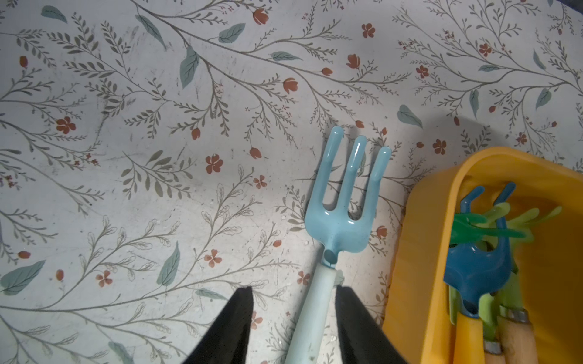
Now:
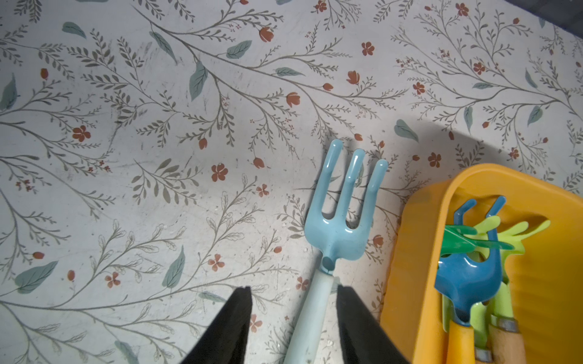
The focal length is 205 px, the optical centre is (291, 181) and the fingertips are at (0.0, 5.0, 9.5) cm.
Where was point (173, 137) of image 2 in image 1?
[164, 127]
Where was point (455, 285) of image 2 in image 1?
[463, 276]
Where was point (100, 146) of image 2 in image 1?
[86, 138]
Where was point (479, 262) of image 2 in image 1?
[487, 251]
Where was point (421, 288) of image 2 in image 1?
[429, 280]
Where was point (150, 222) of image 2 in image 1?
[142, 217]
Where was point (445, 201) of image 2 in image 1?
[453, 188]
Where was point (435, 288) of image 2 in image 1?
[443, 280]
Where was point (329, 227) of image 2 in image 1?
[331, 219]
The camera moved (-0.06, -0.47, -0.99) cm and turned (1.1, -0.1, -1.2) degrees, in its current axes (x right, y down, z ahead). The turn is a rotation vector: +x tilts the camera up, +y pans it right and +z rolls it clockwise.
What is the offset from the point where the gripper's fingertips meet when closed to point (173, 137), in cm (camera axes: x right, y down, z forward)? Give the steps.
Same point in image 1: (164, 127)
Lens distortion: small
Without the rotation = (164, 127) rotated by (-1.1, 0.1, 1.2) degrees = (166, 129)
Disparity in y = 129 - 137 = -8 px, too small to triangulate
Estimated depth: about 19.8 cm
Right of the camera: about -11.4 cm
Down from the camera: about -4.0 cm
Offset = (right, down, depth) - fingertips = (-11.4, -4.0, 19.8) - (0.0, 5.0, 9.5) = (-11.4, -9.0, 10.3) cm
Between the fingers? no
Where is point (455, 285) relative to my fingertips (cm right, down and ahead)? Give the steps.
Same point in image 1: (463, 276)
Lens distortion: small
Without the rotation = (463, 276) rotated by (-1.1, 0.1, 1.2) degrees = (463, 285)
Disparity in x = 463 - 455 = 8 px, too small to triangulate
Estimated depth: about 20.5 cm
Right of the camera: about 16.5 cm
Down from the camera: about 9.8 cm
Offset = (right, down, depth) - fingertips = (16.5, 9.8, 20.5) - (0.0, 5.0, 9.5) = (16.5, 4.8, 11.0) cm
Between the fingers? no
